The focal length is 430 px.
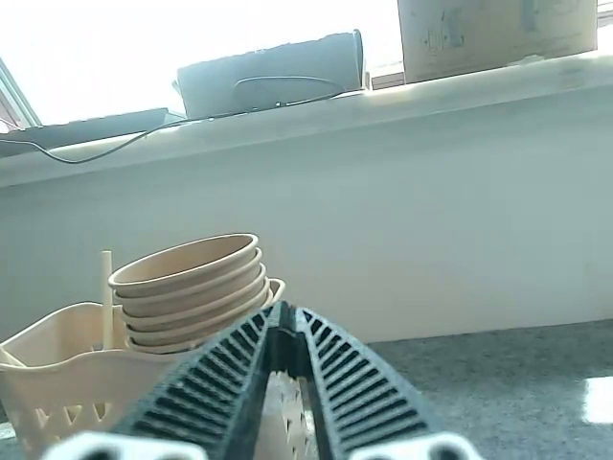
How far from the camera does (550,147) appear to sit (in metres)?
0.433

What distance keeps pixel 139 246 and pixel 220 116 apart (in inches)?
7.55

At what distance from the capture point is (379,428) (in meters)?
0.081

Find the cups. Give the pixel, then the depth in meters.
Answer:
(192,287), 0.189 meters

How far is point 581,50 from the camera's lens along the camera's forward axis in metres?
0.431

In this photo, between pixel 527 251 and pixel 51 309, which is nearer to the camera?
pixel 527 251

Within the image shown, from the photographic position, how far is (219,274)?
0.639 feet

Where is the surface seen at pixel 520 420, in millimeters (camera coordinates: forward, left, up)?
(339, -159, -149)

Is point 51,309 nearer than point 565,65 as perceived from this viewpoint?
No

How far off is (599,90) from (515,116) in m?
0.078

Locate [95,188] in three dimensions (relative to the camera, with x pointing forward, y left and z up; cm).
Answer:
(50.5, 25.9, 4.9)

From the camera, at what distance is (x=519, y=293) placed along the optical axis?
0.472 m

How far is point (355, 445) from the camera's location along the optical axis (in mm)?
77

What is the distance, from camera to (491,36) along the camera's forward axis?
44.7 cm

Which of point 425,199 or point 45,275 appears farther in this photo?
point 45,275

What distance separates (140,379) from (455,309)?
37.1cm

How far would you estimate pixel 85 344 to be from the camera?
0.280 m

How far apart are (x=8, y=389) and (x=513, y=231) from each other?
1.452 ft
